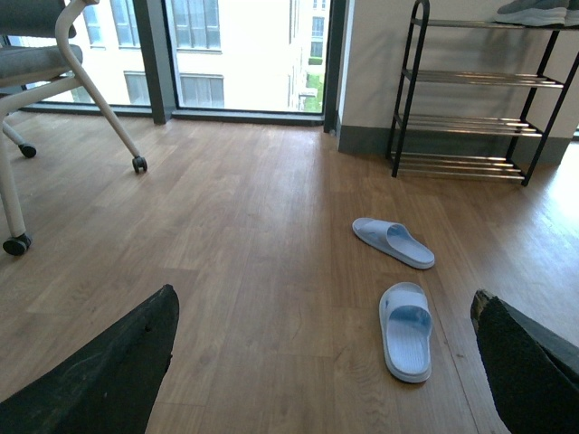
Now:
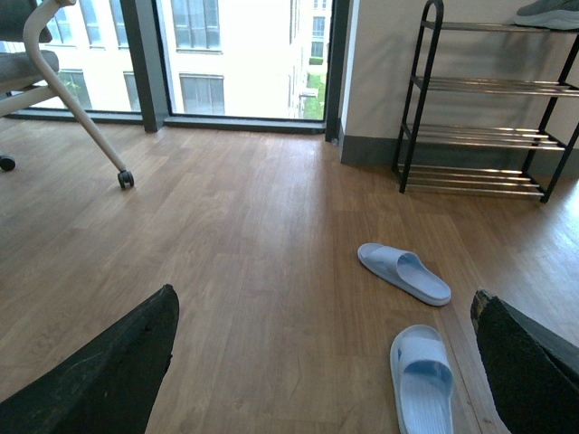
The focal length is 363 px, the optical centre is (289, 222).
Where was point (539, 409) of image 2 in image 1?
on the gripper
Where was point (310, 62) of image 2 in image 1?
[310, 62]
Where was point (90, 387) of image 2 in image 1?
on the gripper
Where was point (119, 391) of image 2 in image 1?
on the gripper
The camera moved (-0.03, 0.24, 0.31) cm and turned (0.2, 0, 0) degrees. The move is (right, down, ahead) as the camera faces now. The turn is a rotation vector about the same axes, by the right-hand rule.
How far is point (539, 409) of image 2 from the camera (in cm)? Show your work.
In image 1: it moves with the camera, so can't triangulate
Estimated depth ≈ 7.2 cm
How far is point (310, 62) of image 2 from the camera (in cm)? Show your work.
In image 1: (310, 62)
Lens distortion: small
Without the rotation = (310, 62) rotated by (-0.2, 0, 0) degrees = (310, 64)
Shift in y = 64 − 62 = 2 px, too small to triangulate
Estimated depth ≈ 178.8 cm
